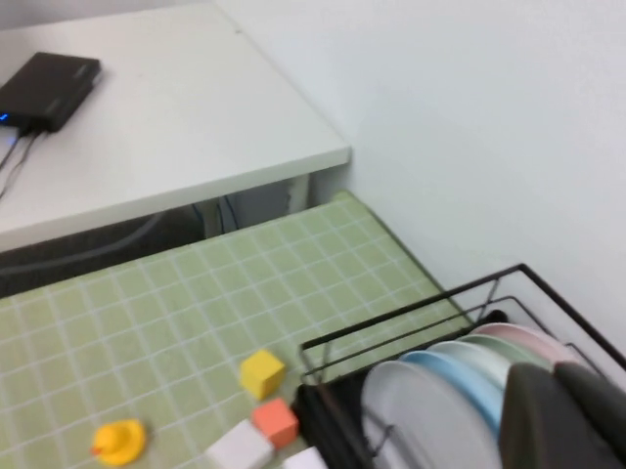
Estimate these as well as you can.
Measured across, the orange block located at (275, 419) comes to 3.7 cm.
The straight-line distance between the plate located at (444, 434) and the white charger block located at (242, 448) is 20.8 cm.
